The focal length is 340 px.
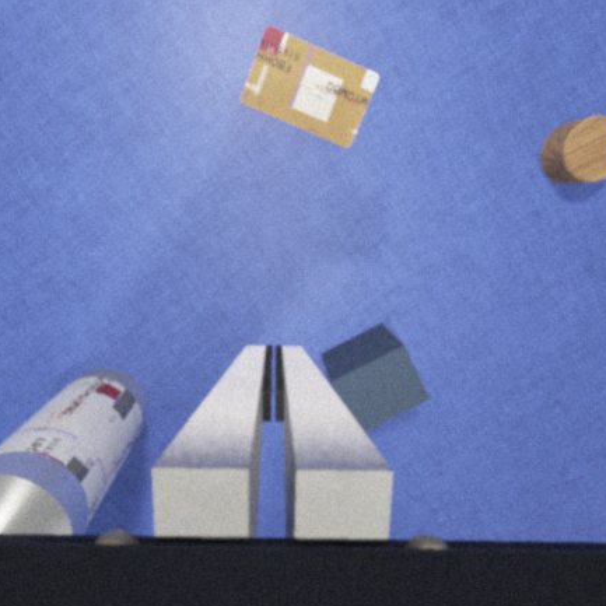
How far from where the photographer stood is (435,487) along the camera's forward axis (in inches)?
13.07

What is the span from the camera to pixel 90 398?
232mm

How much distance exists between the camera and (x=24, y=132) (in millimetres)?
216

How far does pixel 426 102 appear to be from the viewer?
241 mm

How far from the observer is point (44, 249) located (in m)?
0.240

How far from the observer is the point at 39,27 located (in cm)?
20.0

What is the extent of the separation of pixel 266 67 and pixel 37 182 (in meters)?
0.186

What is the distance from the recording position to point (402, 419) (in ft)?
1.017

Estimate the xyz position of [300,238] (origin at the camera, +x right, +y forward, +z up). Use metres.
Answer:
(-0.003, 0.258, 0.050)

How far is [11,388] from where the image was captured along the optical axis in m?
0.267

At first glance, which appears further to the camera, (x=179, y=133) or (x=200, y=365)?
(x=200, y=365)

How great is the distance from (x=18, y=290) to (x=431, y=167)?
0.327 m

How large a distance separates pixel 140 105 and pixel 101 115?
0.029 meters

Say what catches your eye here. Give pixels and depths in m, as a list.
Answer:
- cylinder [584, 150]: 0.240 m
- bottle [52, 462]: 0.181 m
- card [308, 87]: 0.229 m
- block [374, 377]: 0.245 m

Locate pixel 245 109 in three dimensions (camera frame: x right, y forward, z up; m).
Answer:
(-0.041, 0.229, 0.138)

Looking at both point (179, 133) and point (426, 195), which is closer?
point (179, 133)

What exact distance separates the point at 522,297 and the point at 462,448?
0.139 meters
